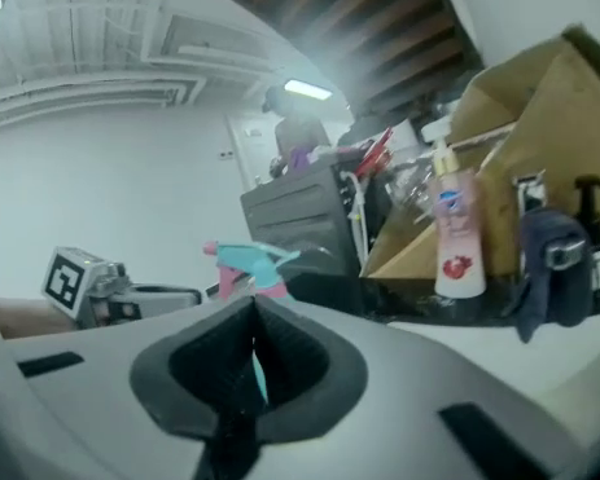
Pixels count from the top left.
Give me the depth of the point at <398, 305>.
Options: 602 millimeters | 1130 millimeters | 321 millimeters | 2118 millimeters
321 millimeters
How far from the camera would you say the point at <191, 246> is?
Options: 1746 millimeters | 902 millimeters | 3379 millimeters | 6540 millimeters
1746 millimeters
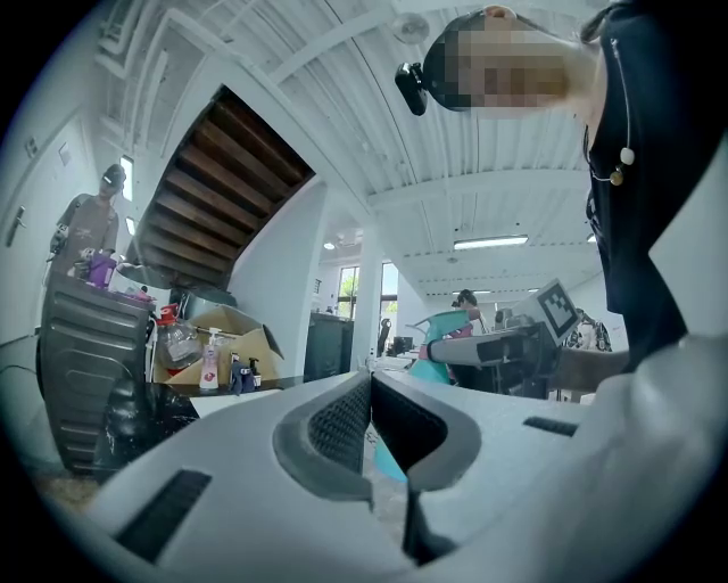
Give me the depth of the point at <257, 200>.
Options: 746 millimeters | 1546 millimeters
1546 millimeters
How far from the camera would you say the point at <375, 219> is?
Options: 1434 millimeters | 2230 millimeters
2230 millimeters
